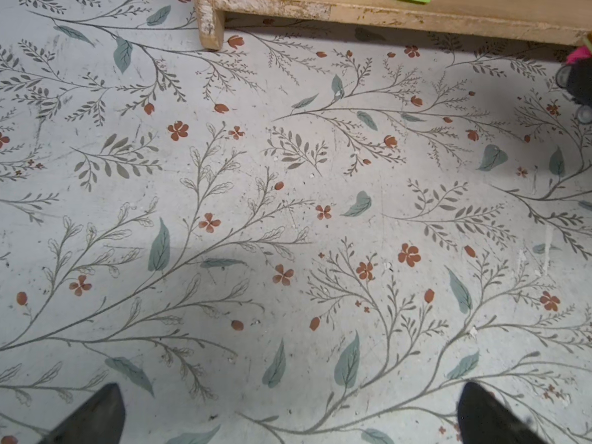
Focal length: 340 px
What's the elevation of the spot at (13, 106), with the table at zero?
It's 0 mm up.

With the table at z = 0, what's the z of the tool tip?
The tips are 119 mm up.

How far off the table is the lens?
The camera is at 225 mm.

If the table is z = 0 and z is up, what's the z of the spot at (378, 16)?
It's 60 mm up.

